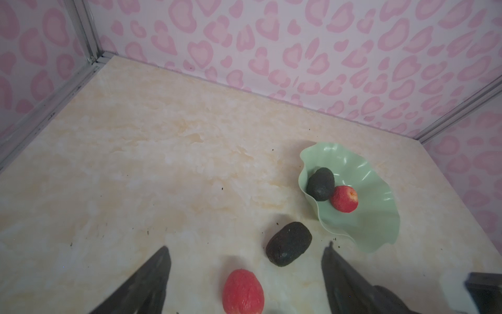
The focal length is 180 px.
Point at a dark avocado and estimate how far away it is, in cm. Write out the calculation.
Position in the image: (288, 244)
Edges: (269, 260), (307, 228)
Apparent span = sqrt((307 - 269)^2 + (260 - 228)^2) = 50 px
Actual span ≈ 8.2 cm
Distance from the camera = focal length * actual span / apparent span = 180 * 8.2 / 50 = 29.5 cm
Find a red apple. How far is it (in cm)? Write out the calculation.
Position in the image: (344, 202)
Edges: (339, 211), (351, 187)
Apparent span = sqrt((351 - 339)^2 + (211 - 187)^2) = 27 px
Actual span ≈ 5.5 cm
Distance from the camera = focal length * actual span / apparent span = 180 * 5.5 / 27 = 36.7 cm
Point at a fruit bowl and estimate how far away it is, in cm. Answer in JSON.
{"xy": [370, 225], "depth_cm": 36.8}
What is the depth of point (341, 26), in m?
0.461
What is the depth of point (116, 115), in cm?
38.4
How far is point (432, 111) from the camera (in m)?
0.646
